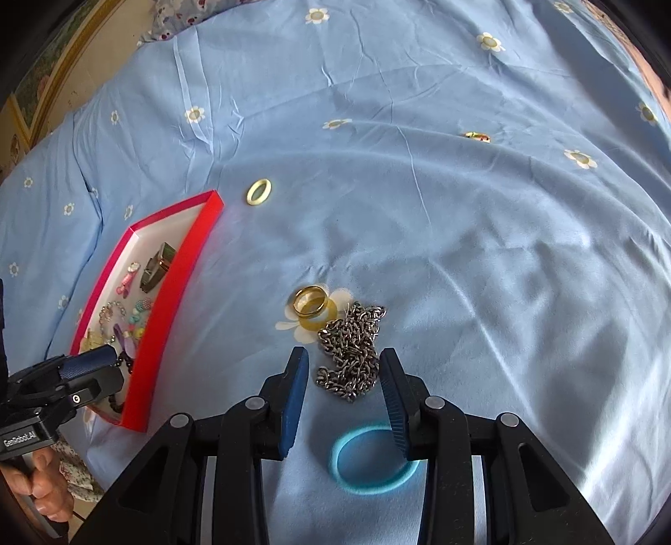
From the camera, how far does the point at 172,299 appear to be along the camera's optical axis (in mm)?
206

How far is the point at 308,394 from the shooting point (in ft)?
0.421

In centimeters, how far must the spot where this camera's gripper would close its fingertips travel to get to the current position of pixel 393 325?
3.4

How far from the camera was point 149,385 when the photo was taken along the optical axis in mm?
159

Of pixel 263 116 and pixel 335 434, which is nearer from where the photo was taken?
pixel 335 434

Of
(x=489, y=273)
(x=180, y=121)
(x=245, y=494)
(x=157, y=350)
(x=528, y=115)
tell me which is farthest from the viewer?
(x=180, y=121)

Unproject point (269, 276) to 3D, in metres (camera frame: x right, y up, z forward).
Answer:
(-0.055, 0.008, 0.194)

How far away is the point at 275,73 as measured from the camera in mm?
356

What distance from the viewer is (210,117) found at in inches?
15.44

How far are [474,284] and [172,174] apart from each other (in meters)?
0.603

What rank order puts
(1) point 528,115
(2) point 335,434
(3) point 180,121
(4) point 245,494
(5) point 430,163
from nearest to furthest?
(4) point 245,494 < (2) point 335,434 < (5) point 430,163 < (1) point 528,115 < (3) point 180,121

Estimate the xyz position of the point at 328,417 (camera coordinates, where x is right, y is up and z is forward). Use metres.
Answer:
(-0.006, -0.065, 0.117)

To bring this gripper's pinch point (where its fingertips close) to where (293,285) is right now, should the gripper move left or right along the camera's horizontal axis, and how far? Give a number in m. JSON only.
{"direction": "left", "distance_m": 0.034}

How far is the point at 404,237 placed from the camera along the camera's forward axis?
0.572 feet

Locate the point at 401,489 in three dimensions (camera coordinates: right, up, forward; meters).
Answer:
(0.026, -0.085, 0.082)

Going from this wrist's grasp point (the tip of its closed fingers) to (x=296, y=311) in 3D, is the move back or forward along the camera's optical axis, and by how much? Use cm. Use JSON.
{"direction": "forward", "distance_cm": 3.8}

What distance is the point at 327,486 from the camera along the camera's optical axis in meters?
0.091

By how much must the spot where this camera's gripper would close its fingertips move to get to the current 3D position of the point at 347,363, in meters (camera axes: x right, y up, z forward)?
(0.003, -0.004, 0.003)

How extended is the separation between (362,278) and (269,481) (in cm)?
13.3

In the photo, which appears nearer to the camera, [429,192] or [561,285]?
[561,285]

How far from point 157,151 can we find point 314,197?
511 millimetres

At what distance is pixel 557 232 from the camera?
13.2 cm

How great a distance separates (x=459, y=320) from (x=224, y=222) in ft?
0.881

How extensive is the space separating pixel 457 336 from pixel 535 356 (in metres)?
0.045

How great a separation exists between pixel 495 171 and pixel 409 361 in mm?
174

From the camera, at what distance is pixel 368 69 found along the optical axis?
32.3 centimetres

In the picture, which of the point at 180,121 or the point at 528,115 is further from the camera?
the point at 180,121
